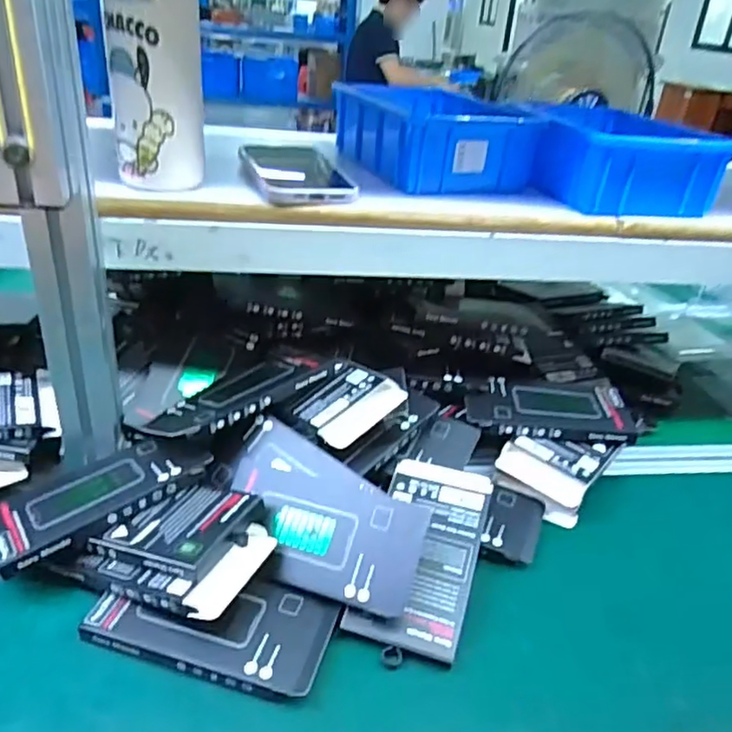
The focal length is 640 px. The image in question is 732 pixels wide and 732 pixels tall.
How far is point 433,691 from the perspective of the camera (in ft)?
1.328

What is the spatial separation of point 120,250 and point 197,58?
0.490 feet

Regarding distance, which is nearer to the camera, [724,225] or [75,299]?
[75,299]

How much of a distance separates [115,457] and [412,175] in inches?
13.08

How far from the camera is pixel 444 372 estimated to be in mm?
608

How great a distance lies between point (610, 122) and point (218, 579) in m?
0.591

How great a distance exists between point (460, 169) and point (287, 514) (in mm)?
315

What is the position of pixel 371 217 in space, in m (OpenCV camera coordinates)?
(0.004, -0.116, 0.497)

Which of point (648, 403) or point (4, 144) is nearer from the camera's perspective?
point (4, 144)

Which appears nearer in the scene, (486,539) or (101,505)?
(101,505)

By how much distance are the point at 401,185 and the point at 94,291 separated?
259 mm

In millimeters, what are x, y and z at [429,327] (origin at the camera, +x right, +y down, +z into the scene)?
(64, -39, 638)

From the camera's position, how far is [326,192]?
1.600 ft

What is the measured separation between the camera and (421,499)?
49.6 centimetres

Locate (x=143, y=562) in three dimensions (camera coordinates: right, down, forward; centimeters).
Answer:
(-14.6, 12.9, 42.0)

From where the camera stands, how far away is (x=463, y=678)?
1.350 ft

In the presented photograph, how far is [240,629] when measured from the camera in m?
0.414

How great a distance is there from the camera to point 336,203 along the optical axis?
48.7cm

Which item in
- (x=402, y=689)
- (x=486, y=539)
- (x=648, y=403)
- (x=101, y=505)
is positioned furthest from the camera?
(x=648, y=403)

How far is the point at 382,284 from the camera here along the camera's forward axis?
2.314 feet

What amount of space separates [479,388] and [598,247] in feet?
2.158

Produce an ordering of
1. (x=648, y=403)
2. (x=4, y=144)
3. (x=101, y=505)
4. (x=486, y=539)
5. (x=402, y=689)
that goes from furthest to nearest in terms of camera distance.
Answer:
(x=648, y=403) → (x=486, y=539) → (x=101, y=505) → (x=402, y=689) → (x=4, y=144)

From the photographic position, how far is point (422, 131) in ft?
1.669
